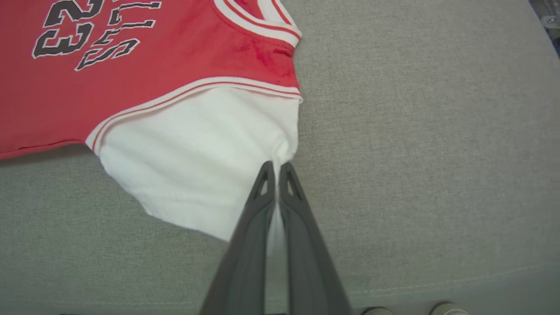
Q: Depth to point [284, 32], please.
A: 32.5 cm B: 19.6 cm
A: B
Q: Could you tell me how far apart point [284, 32] and point [135, 255] really are?
A: 23.7 cm B: 4.3 cm C: 13.4 cm D: 7.6 cm
A: A
Q: What distance separates point [197, 87] from the camera?
A: 17.1 cm B: 24.1 cm
A: A
Q: Measure how far point [205, 19] and point [340, 128] are from each other.
A: 9.9 cm B: 16.5 cm C: 27.5 cm
A: B
